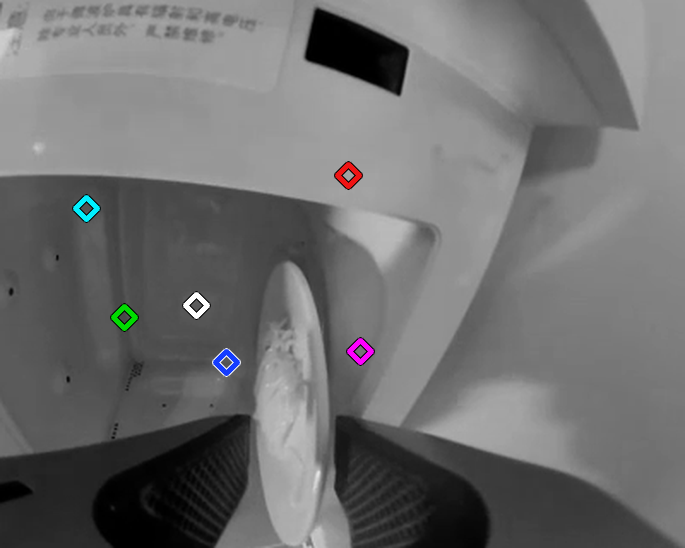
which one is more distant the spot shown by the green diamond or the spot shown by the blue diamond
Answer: the spot shown by the blue diamond
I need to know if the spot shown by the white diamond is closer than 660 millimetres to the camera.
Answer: yes
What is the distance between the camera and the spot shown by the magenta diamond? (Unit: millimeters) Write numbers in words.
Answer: one hundred three millimetres
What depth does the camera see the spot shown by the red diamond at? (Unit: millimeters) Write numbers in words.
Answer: fifty-four millimetres
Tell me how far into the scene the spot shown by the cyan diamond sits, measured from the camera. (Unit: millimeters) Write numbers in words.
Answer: one hundred seventy-one millimetres
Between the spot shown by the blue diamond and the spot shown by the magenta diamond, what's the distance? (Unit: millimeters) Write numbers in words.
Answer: three hundred nine millimetres
